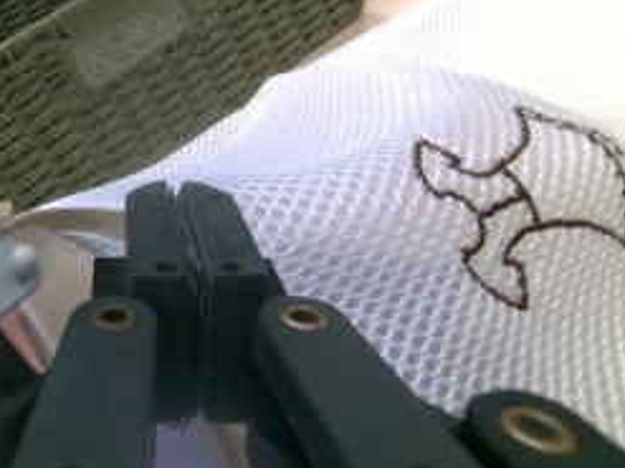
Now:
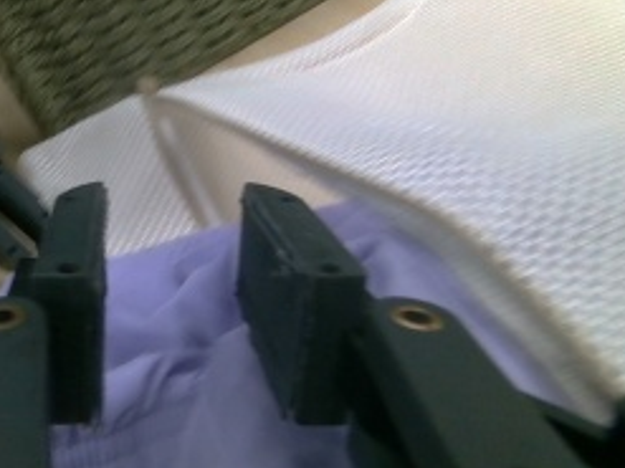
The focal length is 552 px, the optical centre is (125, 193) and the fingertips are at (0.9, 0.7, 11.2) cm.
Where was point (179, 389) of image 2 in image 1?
out of view
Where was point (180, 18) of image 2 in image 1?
[49, 178]
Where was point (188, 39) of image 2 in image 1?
[59, 194]
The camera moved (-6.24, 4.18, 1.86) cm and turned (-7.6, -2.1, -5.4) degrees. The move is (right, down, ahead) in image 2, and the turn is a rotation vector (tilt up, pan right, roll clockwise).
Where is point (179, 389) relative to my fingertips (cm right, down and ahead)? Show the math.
In image 1: out of view, so can't triangulate
Depth: about 15.7 cm
Right of the camera = (x - centre x) * depth / focal length = (179 - 125) * 15.7 / 552 = 1.5 cm
Down from the camera = (y - centre y) * depth / focal length = (389 - 193) * 15.7 / 552 = 5.6 cm
Offset = (right, down, depth) - fingertips = (1.5, 5.6, 15.7) - (0.9, 0.7, 11.2) = (0.6, 4.9, 4.5) cm
Between the fingers? no
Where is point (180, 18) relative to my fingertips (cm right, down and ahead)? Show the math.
In image 1: (49, 178)
Lens distortion: small
With the camera's turn undone = (49, 178) rotated by (7.6, 2.1, 5.4) degrees = (74, 98)
Disparity in x = 74 - 180 = -106 px
Pixels from centre = 74 - 125 = -51 px
Depth = (focal length * move right - pixels from centre * move ahead) / disparity = (552 * (-6.24) - (-51) * 1.86) / (-106) = (-3444.48 - (-94.86)) / (-106) = -3349.62 / (-106) = 31.6 cm
Right of the camera = (x - centre x) * depth / focal length = (180 - 125) * 31.6 / 552 = 3.1 cm
Down from the camera = (y - centre y) * depth / focal length = (18 - 193) * 31.6 / 552 = -10.0 cm
Offset = (right, down, depth) - fingertips = (3.1, -10.0, 31.6) - (0.9, 0.7, 11.2) = (2.2, -10.7, 20.4) cm
Between the fingers? no
